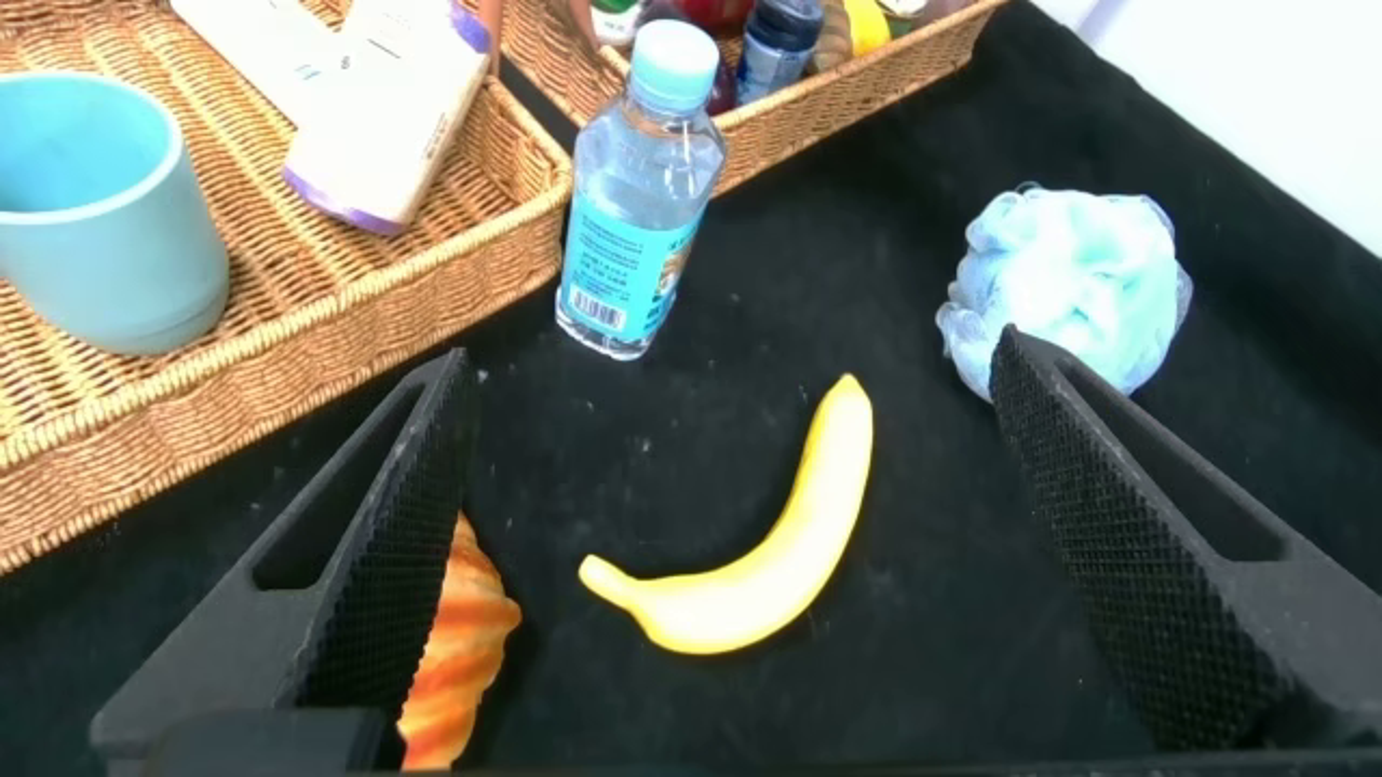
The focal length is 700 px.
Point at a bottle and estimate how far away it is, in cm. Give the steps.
Position in the image: (651, 143)
Edges: (574, 163), (702, 209)
Size in the image = sqrt((702 - 574)^2 + (209 - 163)^2) = 136 px
True size ≈ 5.8 cm
Depth = focal length * true size / size in the image = 700 * 5.8 / 136 = 29.9 cm
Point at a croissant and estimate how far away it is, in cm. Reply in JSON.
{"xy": [478, 618], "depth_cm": 26.4}
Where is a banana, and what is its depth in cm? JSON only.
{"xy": [713, 611], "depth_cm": 29.7}
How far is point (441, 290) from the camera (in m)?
0.335
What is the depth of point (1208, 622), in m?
0.075
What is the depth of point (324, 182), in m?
0.332
